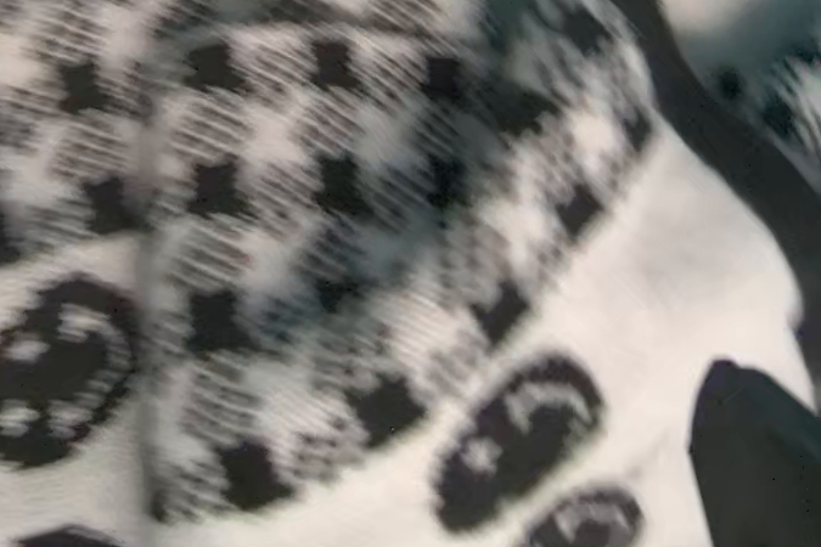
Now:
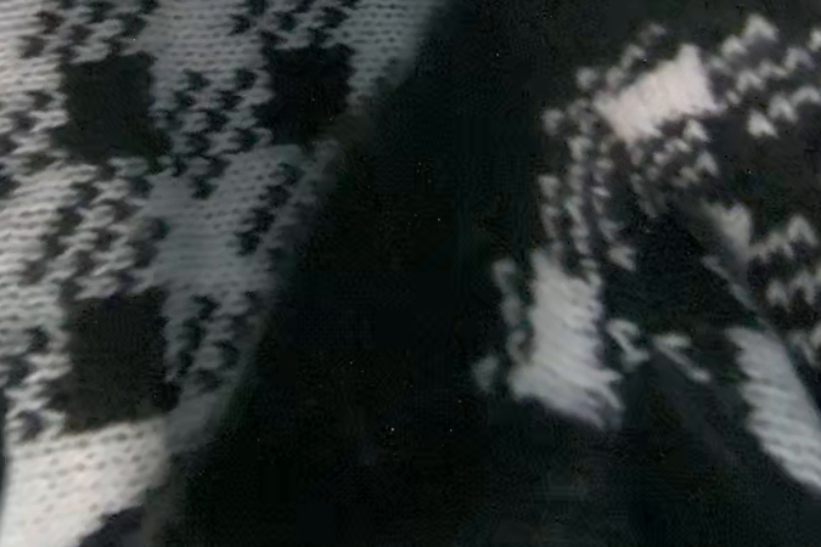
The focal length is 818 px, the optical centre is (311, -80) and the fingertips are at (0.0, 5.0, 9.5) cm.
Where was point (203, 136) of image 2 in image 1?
[17, 120]
